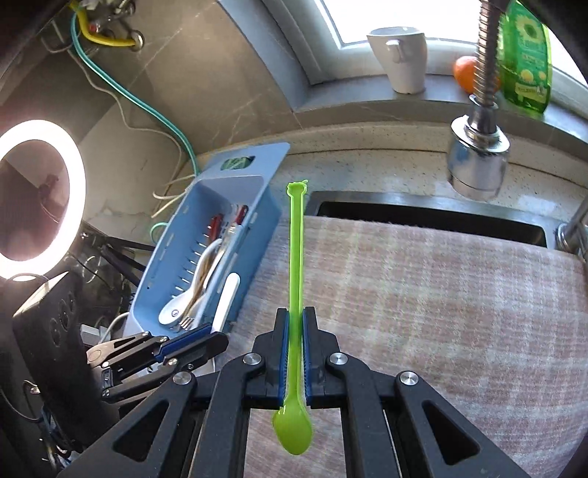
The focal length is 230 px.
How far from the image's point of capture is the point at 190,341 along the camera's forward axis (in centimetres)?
16.4

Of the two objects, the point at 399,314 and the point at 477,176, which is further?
the point at 399,314

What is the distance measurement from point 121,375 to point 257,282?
18.5 cm

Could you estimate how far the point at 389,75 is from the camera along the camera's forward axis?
0.231 meters

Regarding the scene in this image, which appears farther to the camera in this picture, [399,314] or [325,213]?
[325,213]

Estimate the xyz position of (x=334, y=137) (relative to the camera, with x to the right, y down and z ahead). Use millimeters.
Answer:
(65, -196, 336)

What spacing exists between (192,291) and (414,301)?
30.8cm

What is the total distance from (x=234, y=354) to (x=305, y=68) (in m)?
0.486

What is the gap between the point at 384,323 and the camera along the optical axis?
0.189 m

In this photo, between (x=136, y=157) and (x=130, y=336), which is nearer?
(x=130, y=336)

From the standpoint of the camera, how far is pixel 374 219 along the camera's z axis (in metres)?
0.286

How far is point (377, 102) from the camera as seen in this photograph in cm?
25.8

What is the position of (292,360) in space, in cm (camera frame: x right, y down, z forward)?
(-0.2, 5.7, 11.4)

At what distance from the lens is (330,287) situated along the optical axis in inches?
8.98

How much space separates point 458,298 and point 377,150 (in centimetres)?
26.5

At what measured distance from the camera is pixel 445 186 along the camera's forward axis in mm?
249

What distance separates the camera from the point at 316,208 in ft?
1.061

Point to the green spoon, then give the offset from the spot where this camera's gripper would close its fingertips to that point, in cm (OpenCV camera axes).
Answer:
(295, 294), offset (-0.1, -1.5, -0.4)
